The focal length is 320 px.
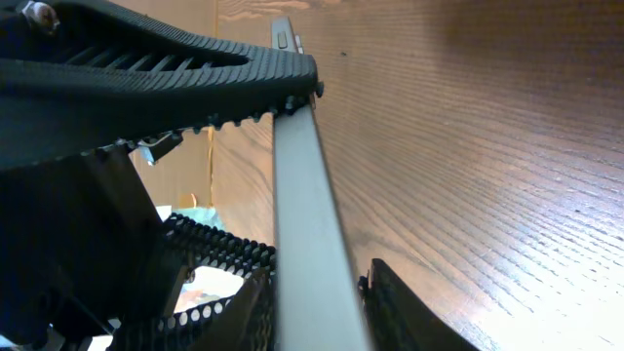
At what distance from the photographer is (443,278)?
0.206 metres

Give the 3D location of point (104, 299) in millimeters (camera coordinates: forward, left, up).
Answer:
(112, 73, -45)

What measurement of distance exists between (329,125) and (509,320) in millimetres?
215

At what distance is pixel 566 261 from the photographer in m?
0.144

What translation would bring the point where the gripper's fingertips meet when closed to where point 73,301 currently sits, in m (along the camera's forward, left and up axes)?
(0.013, 0.081, -0.009)

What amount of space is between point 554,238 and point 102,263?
0.639 ft

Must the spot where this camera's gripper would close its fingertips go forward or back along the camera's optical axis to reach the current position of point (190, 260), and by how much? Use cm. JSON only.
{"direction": "forward", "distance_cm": 4.8}

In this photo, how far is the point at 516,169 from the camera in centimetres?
16.2

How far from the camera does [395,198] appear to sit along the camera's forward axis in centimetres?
24.1

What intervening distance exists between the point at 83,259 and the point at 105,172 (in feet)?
0.108

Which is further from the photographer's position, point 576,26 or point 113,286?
point 576,26

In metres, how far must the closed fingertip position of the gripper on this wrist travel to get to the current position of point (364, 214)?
0.188

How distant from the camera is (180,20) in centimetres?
67.0

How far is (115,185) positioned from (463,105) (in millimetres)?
185

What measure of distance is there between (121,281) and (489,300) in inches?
7.34

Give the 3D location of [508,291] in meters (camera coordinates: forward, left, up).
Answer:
(0.169, -0.108, -0.063)

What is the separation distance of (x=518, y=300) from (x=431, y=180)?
82mm

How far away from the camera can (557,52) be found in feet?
0.471

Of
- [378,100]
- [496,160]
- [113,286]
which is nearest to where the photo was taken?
[113,286]

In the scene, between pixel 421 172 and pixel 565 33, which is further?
pixel 421 172

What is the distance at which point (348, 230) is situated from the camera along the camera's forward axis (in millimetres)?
299

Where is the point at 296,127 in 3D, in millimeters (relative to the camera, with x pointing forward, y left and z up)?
(99, 4, 15)

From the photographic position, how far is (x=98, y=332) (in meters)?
0.111

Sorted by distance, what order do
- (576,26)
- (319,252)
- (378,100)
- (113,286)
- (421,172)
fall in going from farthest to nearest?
(378,100) → (421,172) → (576,26) → (113,286) → (319,252)

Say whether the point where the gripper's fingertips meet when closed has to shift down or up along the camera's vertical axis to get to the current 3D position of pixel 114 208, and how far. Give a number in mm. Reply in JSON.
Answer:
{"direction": "up", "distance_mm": 21}

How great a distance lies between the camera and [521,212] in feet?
0.529

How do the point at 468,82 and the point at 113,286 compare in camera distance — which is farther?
the point at 468,82
